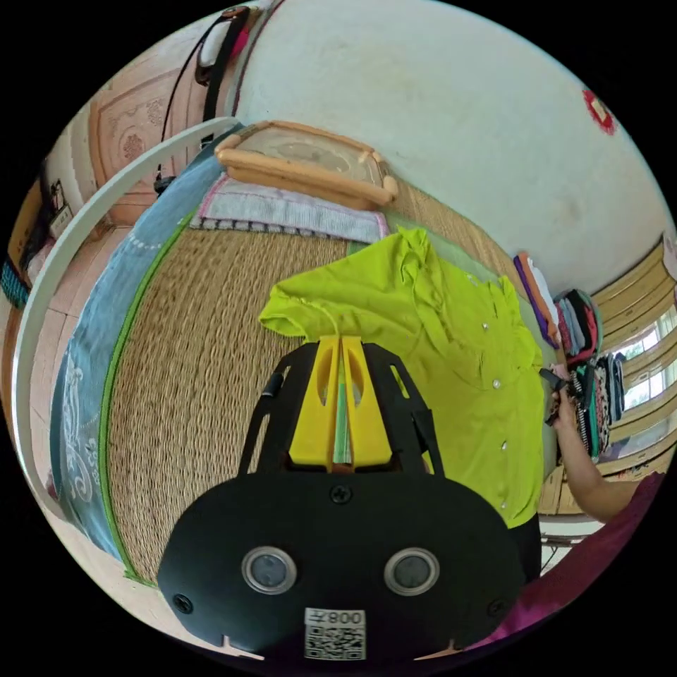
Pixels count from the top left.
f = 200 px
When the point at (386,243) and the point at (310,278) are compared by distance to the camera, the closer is the point at (310,278).
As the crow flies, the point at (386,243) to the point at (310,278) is 20.7 centimeters.
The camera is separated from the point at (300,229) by 37.5 centimeters.
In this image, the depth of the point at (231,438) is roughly 22.9 centimeters.
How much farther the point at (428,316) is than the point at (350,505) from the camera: 34.1 centimeters.
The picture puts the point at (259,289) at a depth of 31.3 centimeters.
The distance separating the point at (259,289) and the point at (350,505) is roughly 33.4 centimeters.
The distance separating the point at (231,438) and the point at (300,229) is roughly 40.5 centimeters.
